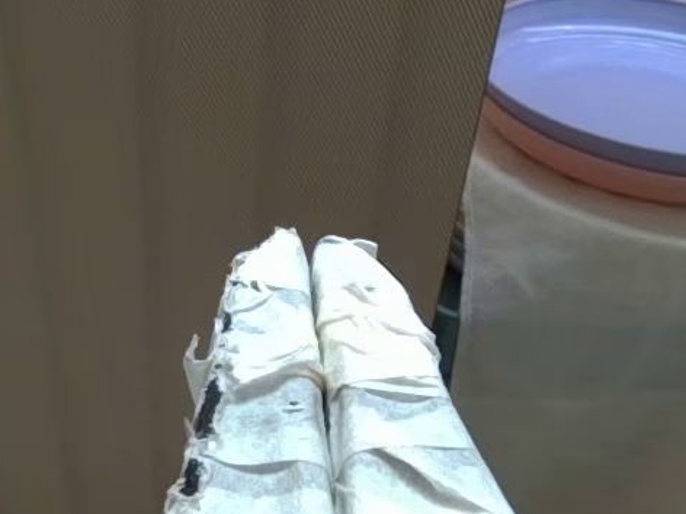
> Estimate depth: pixel (89, 291).
~36.8 cm
> Is pixel (487, 384) nearer the camera than pixel (326, 137), or is it the reverse?
Pixel (326, 137)
> What's the camera's distance to pixel (359, 150)?
~34.3 cm
> What's the z-distance of pixel (289, 41) from the camera?
~31.4 cm
> how far away is pixel (95, 131) from the camera in this shot
~32.5 cm
> Guess how far pixel (390, 183) is from the lens.
~35.3 cm
